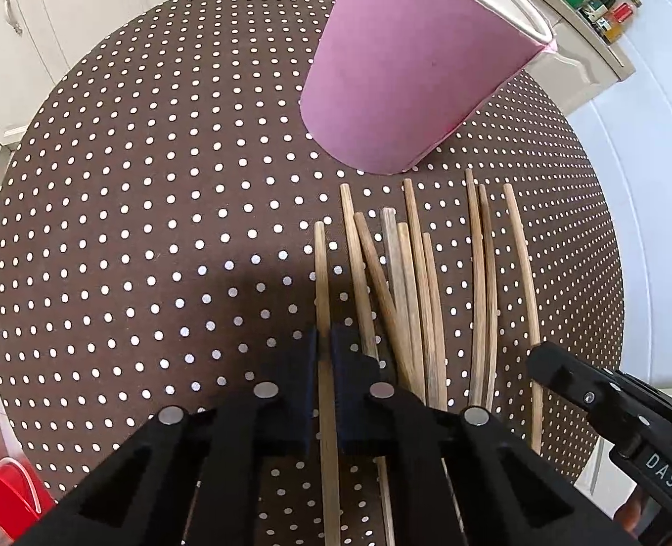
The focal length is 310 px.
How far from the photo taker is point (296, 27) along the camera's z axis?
5.94 inches

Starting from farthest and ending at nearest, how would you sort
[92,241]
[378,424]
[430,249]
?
[430,249]
[92,241]
[378,424]

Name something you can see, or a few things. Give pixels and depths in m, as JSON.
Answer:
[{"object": "pink cup", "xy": [415, 68], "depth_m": 0.078}, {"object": "tabletop", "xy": [133, 227], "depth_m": 0.106}]

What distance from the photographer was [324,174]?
136 mm

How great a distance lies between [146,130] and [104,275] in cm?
7.1

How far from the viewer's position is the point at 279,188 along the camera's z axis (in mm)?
129

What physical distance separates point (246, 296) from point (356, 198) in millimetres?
67

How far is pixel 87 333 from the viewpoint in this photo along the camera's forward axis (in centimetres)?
9.3

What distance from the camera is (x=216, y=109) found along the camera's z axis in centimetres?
12.6

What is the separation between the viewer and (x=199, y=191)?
0.385 feet

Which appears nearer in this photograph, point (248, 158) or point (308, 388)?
point (308, 388)

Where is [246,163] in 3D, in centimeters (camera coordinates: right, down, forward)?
(-4.0, -4.9, 12.7)

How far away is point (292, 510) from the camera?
0.345 feet

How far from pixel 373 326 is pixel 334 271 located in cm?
2.9

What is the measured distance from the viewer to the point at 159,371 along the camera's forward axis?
10.1 centimetres

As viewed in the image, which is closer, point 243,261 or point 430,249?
point 243,261

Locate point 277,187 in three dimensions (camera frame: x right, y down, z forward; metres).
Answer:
(-0.026, -0.038, 0.128)

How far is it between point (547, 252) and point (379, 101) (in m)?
0.168
